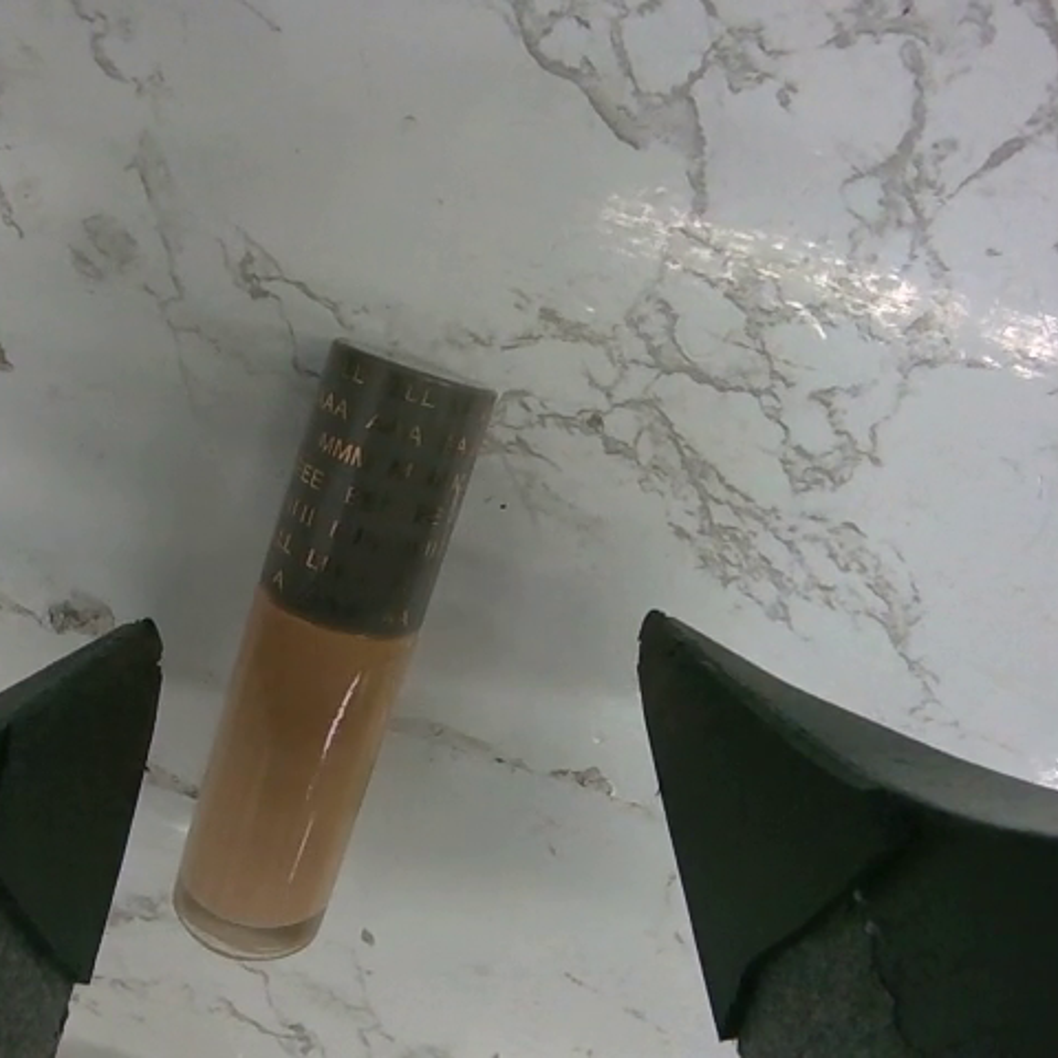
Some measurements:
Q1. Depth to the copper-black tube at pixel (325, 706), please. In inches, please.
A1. Estimated at 5.9 in.

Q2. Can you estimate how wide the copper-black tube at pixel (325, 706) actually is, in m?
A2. Roughly 0.030 m.

